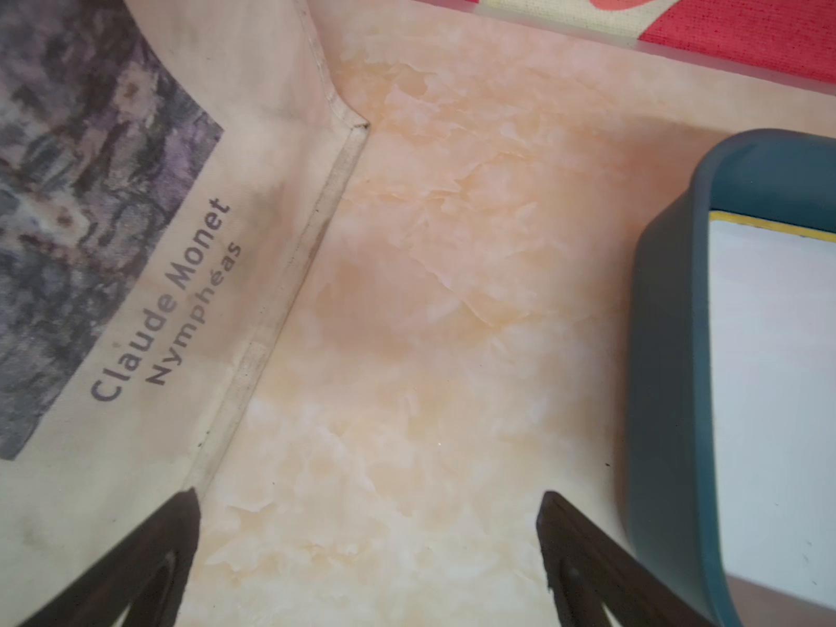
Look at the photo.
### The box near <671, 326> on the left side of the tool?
Nope

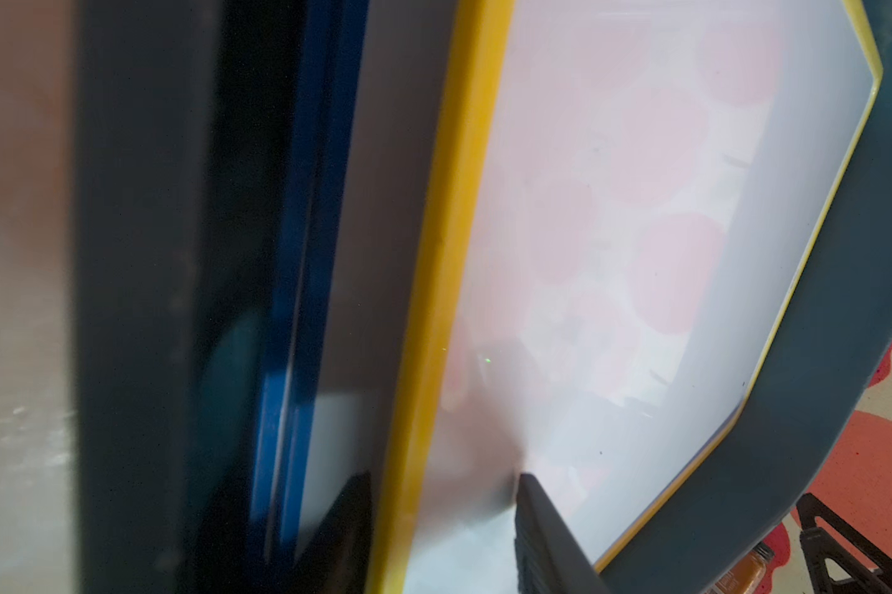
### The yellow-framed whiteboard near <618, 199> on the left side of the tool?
Nope

